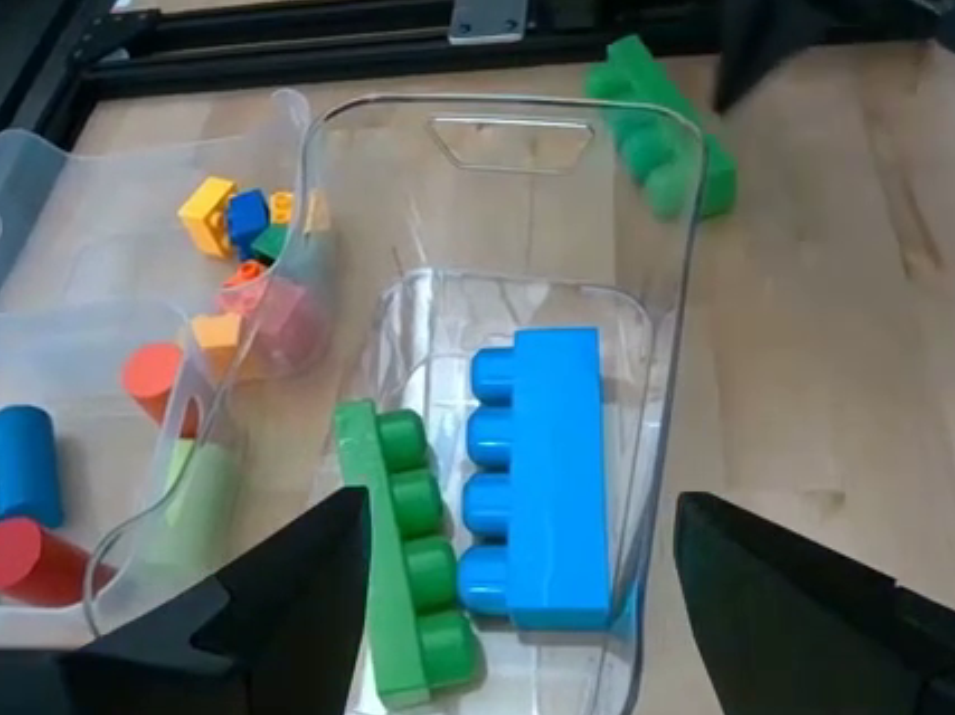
For the red cylinder located at (27, 564) and the yellow block located at (202, 211) to be equally far from the camera by moving only the red cylinder located at (27, 564), should the red cylinder located at (27, 564) go away from the camera or toward the camera?
Answer:
Away from the camera
In a re-render with exponential distance fog, which would show weaker contrast, the yellow block located at (202, 211) or the red cylinder located at (27, 564)?
Answer:
The yellow block
If you crop this photo a little at a time from the top edge, which of the yellow block located at (202, 211) or the green four-stud block located at (417, 624) gets cut off first?
Answer:
The yellow block
In a Cartesian frame with y pointing up over the image, would subtracting the y of the yellow block located at (202, 211) from the y of the green four-stud block located at (417, 624) give a positive or negative number?
Answer:
Negative
Is the red cylinder located at (27, 564) less likely than the blue block located at (535, 497) to fit entirely within the robot hand?
Answer:
No
At the same range, which of the red cylinder located at (27, 564) or the blue block located at (535, 497) would return fewer points to a depth camera?
Answer:
The red cylinder
